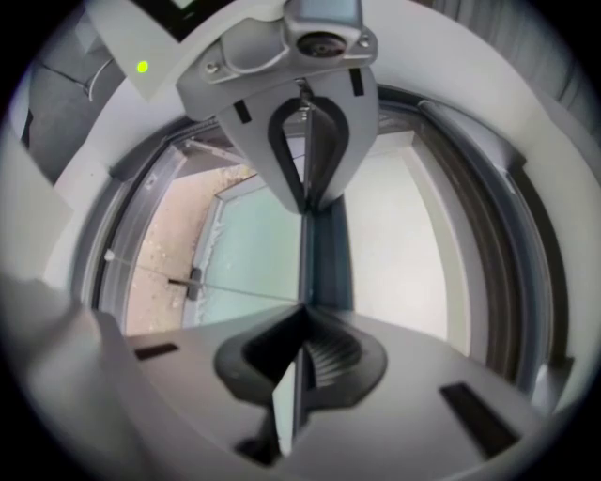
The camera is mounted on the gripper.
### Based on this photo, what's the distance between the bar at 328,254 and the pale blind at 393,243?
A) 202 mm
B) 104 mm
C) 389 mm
A

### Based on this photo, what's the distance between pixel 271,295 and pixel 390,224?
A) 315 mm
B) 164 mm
A

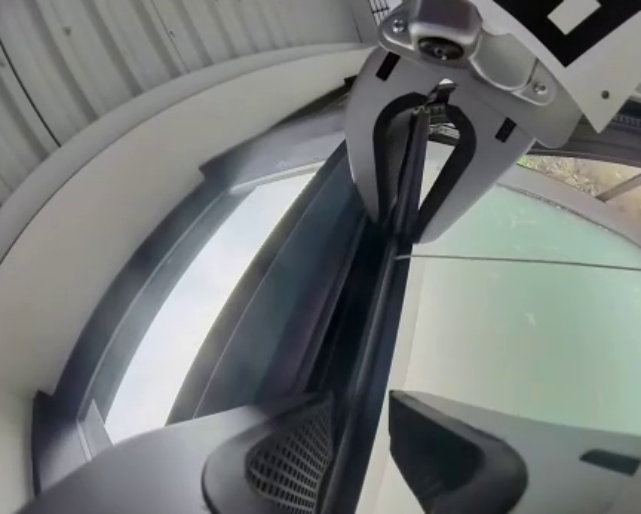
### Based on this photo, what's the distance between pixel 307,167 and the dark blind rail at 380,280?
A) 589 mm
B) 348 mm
A

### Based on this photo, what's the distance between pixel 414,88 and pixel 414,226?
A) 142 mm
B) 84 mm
B

